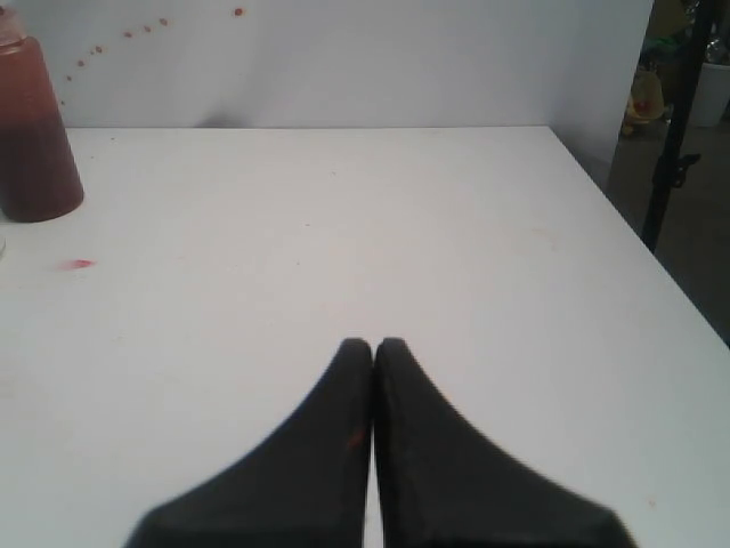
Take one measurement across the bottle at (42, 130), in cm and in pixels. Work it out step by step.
Actual size ≈ 14.7 cm
Edge pixels: (42, 49), (42, 220)
Size in pixels = 220 - 49 = 171 px
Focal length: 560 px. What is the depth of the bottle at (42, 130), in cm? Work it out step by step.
Distance = focal length · actual size / size in pixels = 560 · 14.7 / 171 = 48.1 cm
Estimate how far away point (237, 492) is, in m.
0.06
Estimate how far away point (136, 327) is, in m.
0.39
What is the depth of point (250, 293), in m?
0.42
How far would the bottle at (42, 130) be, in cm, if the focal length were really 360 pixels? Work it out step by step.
Distance = focal length · actual size / size in pixels = 360 · 14.7 / 171 = 30.9 cm
